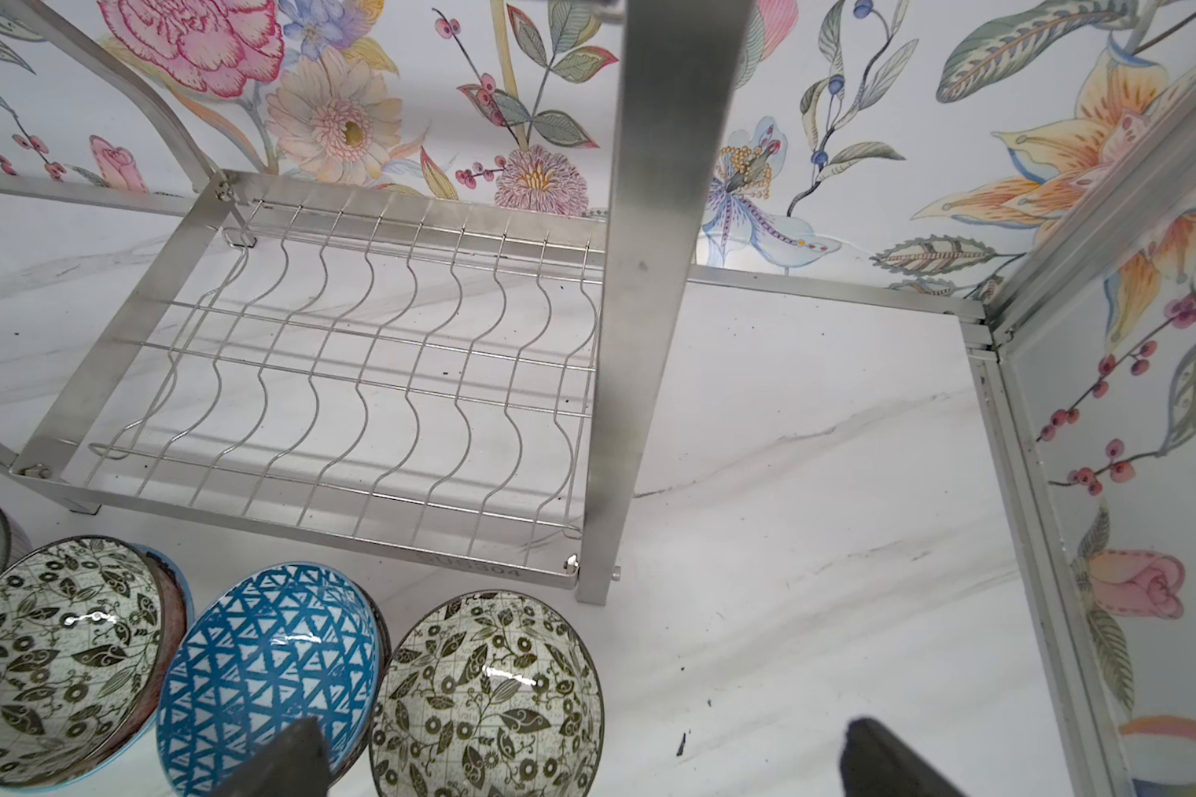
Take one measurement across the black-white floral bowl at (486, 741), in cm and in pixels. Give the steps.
Physical span: about 11.7 cm
Edge pixels: (374, 715), (602, 745)
Span in pixels = sqrt((602 - 374)^2 + (745 - 715)^2) = 230 px
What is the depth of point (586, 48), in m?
0.412
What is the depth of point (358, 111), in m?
0.477
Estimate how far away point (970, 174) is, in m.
0.437
